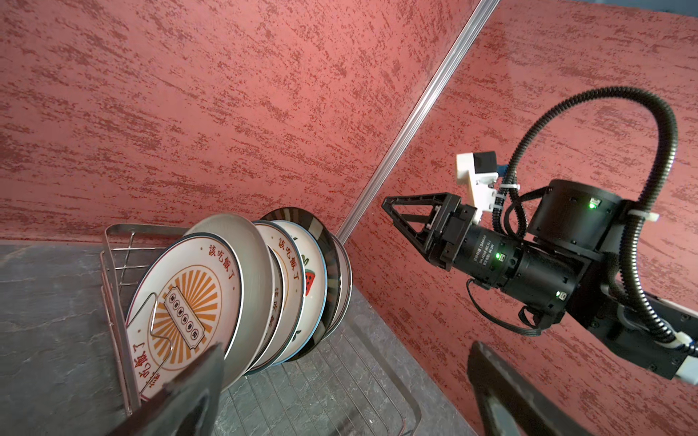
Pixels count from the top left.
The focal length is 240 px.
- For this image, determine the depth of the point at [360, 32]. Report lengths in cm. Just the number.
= 51.4
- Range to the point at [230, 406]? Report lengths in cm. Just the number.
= 32.9
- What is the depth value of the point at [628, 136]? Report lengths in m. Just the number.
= 0.539
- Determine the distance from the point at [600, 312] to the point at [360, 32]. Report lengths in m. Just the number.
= 0.566
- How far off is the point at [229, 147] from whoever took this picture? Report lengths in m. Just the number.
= 0.476
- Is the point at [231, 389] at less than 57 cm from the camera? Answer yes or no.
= yes
